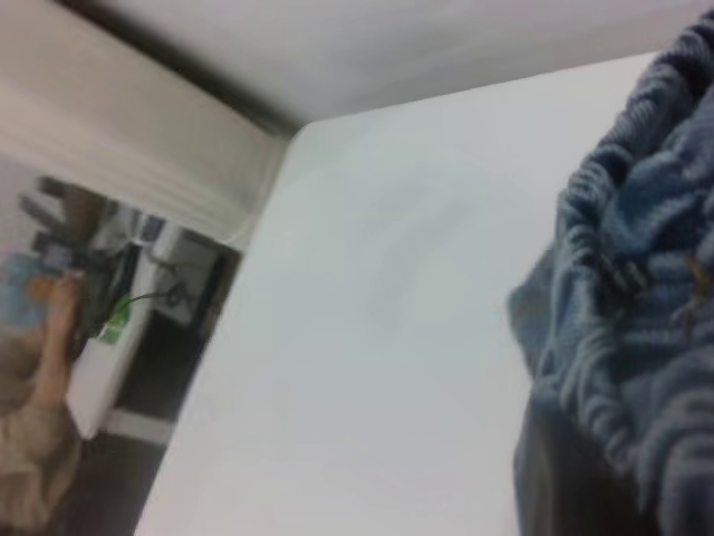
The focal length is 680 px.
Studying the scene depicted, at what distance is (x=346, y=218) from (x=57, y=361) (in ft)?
5.822

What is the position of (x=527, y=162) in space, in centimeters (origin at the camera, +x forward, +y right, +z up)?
(40.0, 10.3, 6.6)

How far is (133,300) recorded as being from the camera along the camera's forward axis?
67.66 inches

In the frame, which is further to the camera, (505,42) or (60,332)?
(60,332)

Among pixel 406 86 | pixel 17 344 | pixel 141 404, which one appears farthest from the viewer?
pixel 17 344

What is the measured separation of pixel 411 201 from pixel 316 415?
0.563 feet

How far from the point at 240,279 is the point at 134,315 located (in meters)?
1.035

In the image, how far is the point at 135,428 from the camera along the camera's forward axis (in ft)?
5.165

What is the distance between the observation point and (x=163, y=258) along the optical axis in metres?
1.623

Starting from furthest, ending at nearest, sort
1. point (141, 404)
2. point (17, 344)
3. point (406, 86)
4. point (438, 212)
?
point (17, 344) → point (141, 404) → point (406, 86) → point (438, 212)

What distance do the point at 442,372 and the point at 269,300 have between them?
0.936 feet

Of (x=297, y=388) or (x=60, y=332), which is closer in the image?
(x=297, y=388)

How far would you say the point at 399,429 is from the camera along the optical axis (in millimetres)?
409

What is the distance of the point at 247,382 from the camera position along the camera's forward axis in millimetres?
620

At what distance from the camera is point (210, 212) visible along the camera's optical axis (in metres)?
0.819

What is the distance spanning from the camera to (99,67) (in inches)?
27.81

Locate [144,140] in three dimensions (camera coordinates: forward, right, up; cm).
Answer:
(73.7, -22.3, 14.5)

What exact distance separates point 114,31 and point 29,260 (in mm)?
2031

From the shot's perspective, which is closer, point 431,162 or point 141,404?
point 431,162

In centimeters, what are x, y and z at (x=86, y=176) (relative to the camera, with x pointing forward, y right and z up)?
(76.8, -29.7, 11.0)

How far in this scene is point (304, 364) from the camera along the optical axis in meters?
0.543

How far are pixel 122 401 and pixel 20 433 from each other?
26.05 inches

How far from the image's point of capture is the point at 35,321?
2550 mm
